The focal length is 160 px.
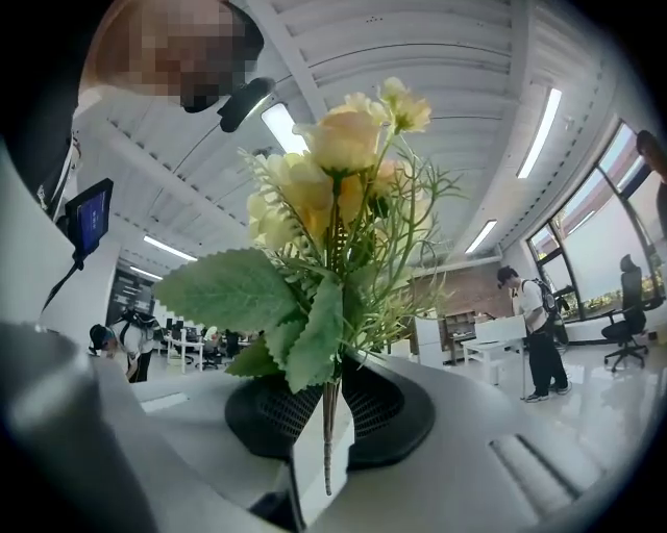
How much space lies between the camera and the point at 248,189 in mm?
1754

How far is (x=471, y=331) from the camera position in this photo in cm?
311.5

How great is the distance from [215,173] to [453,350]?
5.552 m

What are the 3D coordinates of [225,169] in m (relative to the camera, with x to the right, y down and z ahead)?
(-1.250, -1.194, 1.413)

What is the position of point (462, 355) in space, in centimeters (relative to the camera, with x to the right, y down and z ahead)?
(319.0, 207.0, 303.4)

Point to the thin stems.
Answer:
[328,428]

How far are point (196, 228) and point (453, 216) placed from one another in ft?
15.051

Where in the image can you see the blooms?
(334, 199)

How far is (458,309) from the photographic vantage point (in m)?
3.430

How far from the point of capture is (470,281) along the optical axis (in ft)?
11.398

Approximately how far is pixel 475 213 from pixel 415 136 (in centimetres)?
164.9

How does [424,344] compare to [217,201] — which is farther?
[424,344]

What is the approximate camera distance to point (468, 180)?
1608 millimetres

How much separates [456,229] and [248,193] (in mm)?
3711

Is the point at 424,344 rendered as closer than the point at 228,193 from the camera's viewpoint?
No

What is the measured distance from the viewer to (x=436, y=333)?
10.046 ft

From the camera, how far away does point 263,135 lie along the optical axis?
1.154m

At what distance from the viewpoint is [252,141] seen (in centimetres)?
118.3
